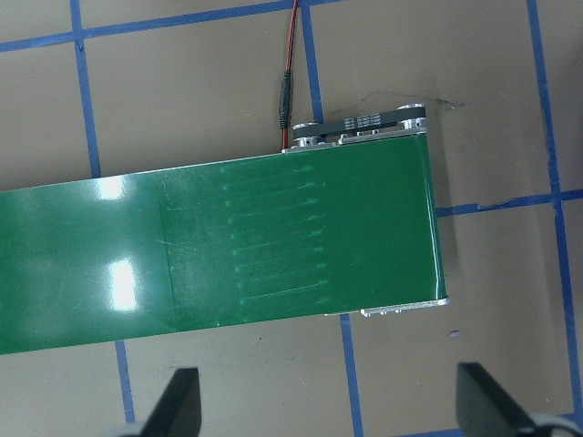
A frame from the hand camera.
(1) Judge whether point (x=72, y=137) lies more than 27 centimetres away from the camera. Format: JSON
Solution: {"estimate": true}
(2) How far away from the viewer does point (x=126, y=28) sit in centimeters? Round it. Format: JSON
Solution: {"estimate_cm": 44}
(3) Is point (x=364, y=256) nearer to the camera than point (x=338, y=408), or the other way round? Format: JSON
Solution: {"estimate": "point (x=364, y=256)"}
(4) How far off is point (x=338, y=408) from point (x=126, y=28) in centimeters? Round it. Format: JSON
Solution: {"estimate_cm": 46}
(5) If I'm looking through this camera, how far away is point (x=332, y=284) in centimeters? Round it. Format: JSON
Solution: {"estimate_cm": 38}
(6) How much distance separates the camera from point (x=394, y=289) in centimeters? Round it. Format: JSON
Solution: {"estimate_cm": 38}
